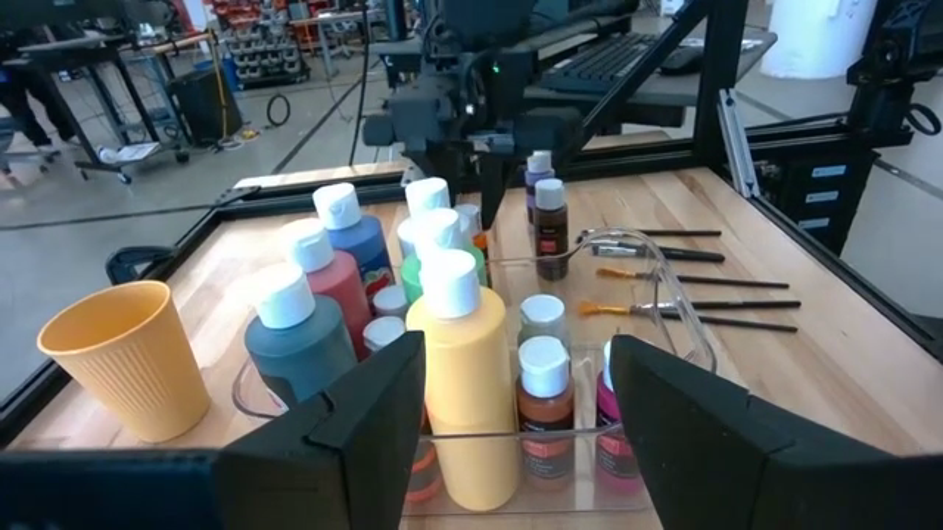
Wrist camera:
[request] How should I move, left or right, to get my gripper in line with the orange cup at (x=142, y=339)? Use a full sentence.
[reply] Aligning the TCP with the orange cup at (x=142, y=339) requires a shift to the left.
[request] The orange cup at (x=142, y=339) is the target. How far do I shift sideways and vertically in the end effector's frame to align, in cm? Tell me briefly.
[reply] You'd move 23.7 centimetres to the left and 9.9 centimetres down.
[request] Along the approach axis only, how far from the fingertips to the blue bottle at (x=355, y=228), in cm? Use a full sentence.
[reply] To be level with the blue bottle at (x=355, y=228), the gripper must still advance 21.1 centimetres.
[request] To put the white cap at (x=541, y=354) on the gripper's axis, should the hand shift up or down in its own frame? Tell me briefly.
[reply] It's down.
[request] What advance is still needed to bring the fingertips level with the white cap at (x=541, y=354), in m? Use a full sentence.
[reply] The forward offset of the white cap at (x=541, y=354) from the gripper's fingertips along the gripper's pointing direction is 0.129 metres.
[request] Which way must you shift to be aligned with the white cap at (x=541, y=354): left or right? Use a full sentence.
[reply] Measured against the claw, the white cap at (x=541, y=354) lies right.
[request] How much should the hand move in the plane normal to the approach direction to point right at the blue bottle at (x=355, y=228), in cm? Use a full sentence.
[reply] It's 9.1 centimetres to the left and 2.8 centimetres down in the gripper's frame.
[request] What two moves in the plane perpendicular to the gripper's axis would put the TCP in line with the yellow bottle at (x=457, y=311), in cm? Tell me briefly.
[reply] Shift 1.9 centimetres to the left and 3.8 centimetres down.
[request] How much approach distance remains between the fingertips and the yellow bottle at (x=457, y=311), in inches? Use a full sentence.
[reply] In the pointing direction, the distance still to close between the jaws and the yellow bottle at (x=457, y=311) is 4.1 inches.
